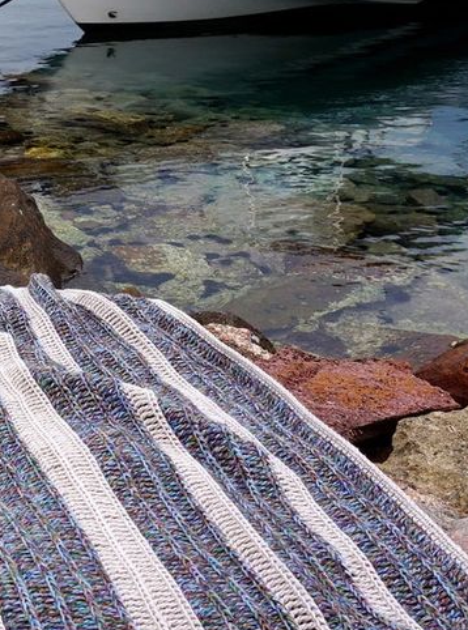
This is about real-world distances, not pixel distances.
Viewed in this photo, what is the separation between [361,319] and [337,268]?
588 mm

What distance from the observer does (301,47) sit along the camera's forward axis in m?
10.8

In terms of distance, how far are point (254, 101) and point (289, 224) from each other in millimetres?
3155

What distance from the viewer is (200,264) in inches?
207

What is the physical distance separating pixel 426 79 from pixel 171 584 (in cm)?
850

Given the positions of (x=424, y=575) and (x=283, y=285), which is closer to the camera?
(x=424, y=575)

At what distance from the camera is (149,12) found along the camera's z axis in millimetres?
10357

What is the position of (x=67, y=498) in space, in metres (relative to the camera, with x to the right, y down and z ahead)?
(-0.29, 0.32, 2.01)

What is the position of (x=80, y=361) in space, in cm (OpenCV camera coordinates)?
(-35, 10, 259)

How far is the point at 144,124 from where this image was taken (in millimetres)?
7938

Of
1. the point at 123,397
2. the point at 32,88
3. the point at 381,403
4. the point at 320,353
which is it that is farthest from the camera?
the point at 32,88

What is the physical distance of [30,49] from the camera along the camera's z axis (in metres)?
11.3

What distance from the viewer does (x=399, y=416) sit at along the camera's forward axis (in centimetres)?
304

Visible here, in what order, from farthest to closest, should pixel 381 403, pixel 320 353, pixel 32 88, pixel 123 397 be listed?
1. pixel 32 88
2. pixel 320 353
3. pixel 381 403
4. pixel 123 397

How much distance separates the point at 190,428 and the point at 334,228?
3681 millimetres

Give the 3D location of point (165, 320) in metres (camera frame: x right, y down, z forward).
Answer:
(-0.17, 0.01, 2.86)

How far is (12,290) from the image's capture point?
2.99m

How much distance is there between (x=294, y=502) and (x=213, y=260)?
327 cm

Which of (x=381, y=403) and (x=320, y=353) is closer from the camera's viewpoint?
(x=381, y=403)

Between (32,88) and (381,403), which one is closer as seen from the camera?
(381,403)

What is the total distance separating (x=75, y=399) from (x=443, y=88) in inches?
299

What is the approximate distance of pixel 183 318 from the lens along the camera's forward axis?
2883 millimetres

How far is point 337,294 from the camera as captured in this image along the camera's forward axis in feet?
16.2
